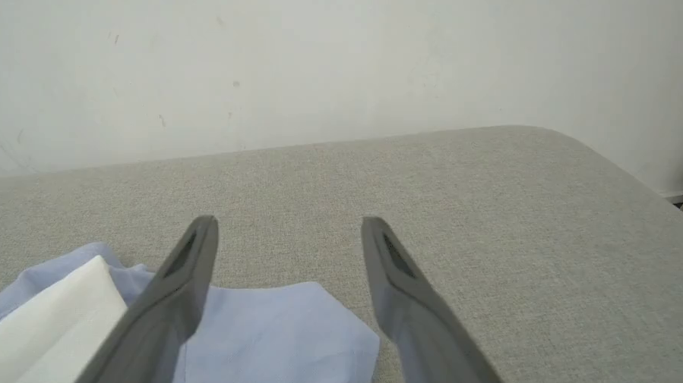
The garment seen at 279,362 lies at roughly 219 mm from the camera.
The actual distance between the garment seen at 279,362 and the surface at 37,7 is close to 528 mm.
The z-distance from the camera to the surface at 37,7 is 418 mm.
